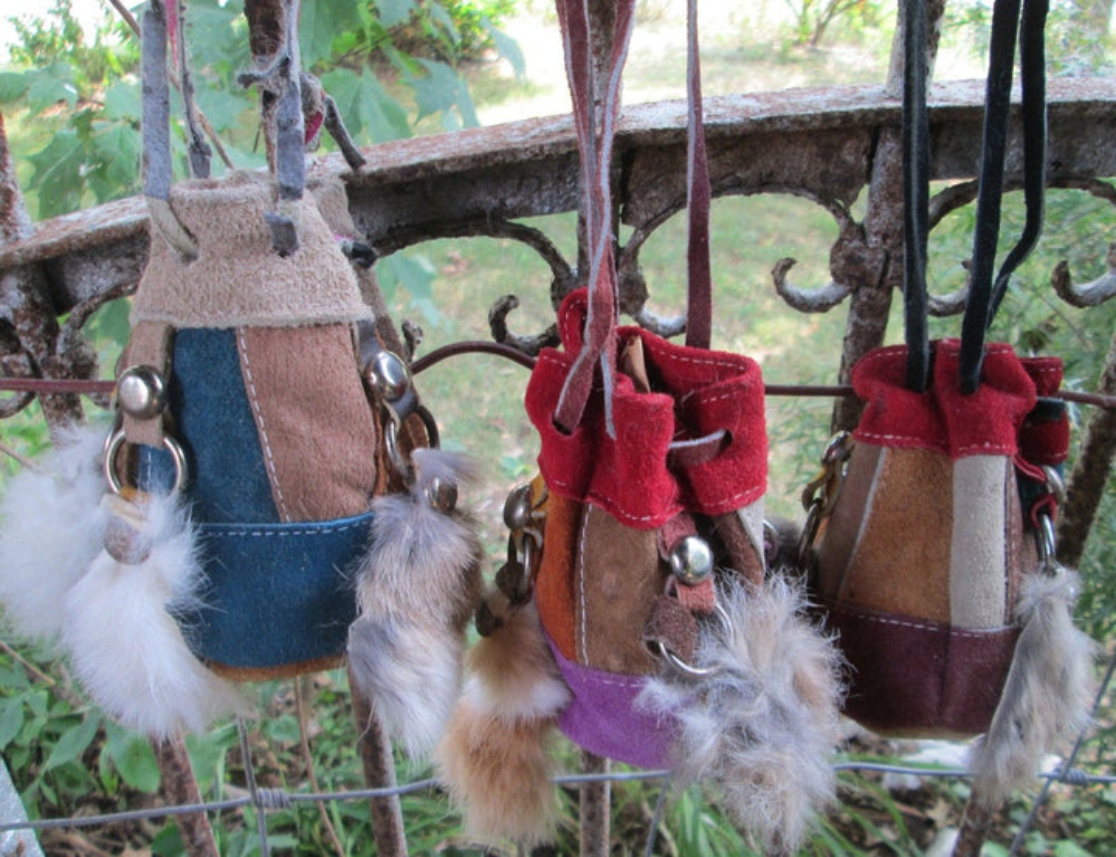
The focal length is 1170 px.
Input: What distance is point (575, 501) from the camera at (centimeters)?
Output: ~32.9 cm
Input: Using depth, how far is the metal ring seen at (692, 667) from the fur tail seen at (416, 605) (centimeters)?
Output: ~7.8 cm
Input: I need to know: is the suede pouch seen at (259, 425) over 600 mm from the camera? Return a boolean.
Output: false
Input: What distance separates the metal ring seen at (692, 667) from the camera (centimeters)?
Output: ~31.5 cm
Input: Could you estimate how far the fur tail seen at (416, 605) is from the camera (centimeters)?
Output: ~32.7 cm
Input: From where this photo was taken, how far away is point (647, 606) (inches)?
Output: ~12.6 in
